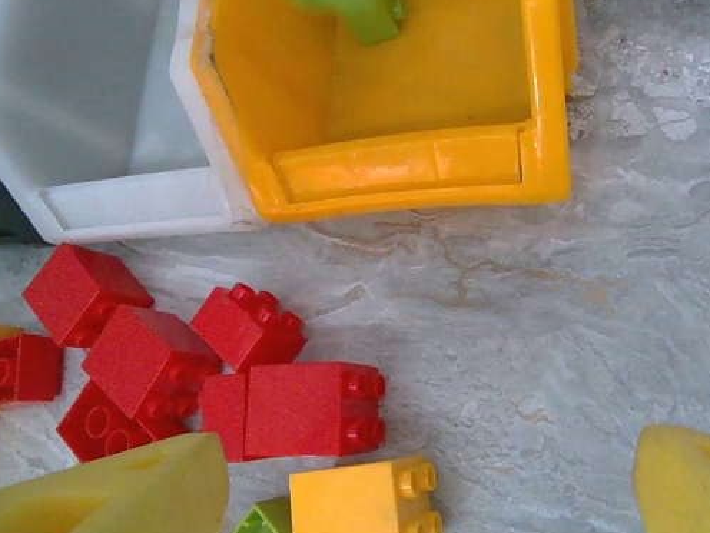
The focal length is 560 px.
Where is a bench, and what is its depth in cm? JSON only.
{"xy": [709, 218], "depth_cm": 19.5}
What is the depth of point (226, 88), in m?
0.190
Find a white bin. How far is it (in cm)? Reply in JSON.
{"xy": [95, 73], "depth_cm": 28.0}
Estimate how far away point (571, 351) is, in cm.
19.9
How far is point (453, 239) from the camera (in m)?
0.226
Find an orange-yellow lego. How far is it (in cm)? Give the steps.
Location: (362, 516)
Opposite edges: (292, 529), (435, 508)
Apparent size = sqrt((435 - 292)^2 + (529 - 508)^2) = 145 px
Actual size: about 5.0 cm
Distance from the camera = focal length * actual size / apparent size = 560 * 5.0 / 145 = 19.3 cm
